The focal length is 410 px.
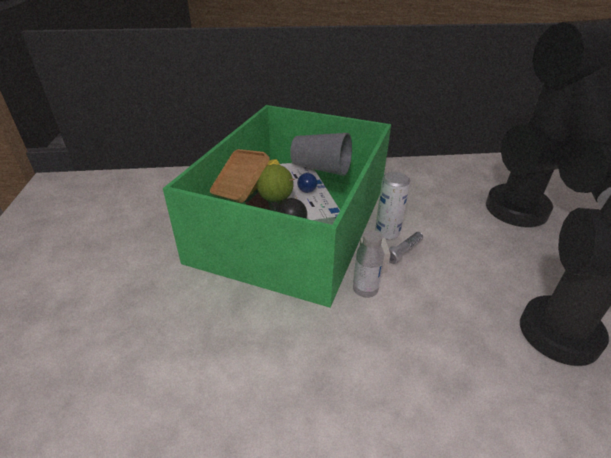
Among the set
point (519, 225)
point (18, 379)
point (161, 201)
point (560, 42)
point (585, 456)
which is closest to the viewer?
point (585, 456)

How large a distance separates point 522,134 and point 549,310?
1.191ft

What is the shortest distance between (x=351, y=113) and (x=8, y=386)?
1060mm

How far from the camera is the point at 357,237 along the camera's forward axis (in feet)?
2.633

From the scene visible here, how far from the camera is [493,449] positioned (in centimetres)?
51.1

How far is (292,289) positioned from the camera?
701mm

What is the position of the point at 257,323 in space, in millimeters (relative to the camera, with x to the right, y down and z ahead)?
(-79, 154, 666)

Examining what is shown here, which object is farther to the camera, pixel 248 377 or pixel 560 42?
pixel 560 42

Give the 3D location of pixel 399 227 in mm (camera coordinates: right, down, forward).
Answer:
(192, -2, 827)

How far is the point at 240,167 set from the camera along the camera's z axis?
74.9cm

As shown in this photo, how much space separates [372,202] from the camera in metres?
0.883

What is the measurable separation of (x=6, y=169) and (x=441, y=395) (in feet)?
7.804

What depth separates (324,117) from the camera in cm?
92.5

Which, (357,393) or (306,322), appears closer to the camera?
(357,393)

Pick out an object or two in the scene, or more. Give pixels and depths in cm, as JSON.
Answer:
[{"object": "cup", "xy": [323, 152], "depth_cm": 79.8}, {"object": "bolt", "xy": [404, 247], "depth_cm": 78.5}, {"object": "ball", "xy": [307, 182], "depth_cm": 78.1}, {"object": "bottle", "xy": [369, 265], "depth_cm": 66.6}]

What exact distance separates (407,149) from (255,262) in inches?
33.53

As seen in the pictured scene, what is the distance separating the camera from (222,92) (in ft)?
3.875

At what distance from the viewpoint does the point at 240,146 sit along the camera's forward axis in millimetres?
877
